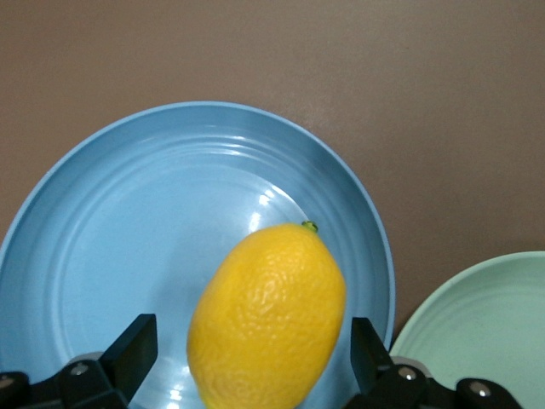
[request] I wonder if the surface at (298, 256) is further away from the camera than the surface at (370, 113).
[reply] No.
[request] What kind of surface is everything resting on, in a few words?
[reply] A plain brown surface
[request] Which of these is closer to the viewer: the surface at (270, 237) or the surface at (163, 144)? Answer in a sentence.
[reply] In this photo, of the surface at (270, 237) and the surface at (163, 144), the one closer to the camera is the surface at (270, 237).
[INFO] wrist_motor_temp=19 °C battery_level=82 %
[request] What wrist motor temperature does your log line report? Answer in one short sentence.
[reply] The log line reports a wrist motor temperature of 19 °C.
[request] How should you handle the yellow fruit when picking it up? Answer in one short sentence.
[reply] Grip it gently but firmly around its sides so you don't squash it or let it roll away.
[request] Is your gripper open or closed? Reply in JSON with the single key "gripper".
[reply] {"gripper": "open"}
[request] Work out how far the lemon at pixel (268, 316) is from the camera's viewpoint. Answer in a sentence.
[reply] The camera sees the lemon at pixel (268, 316) at a depth of 4.8 inches.
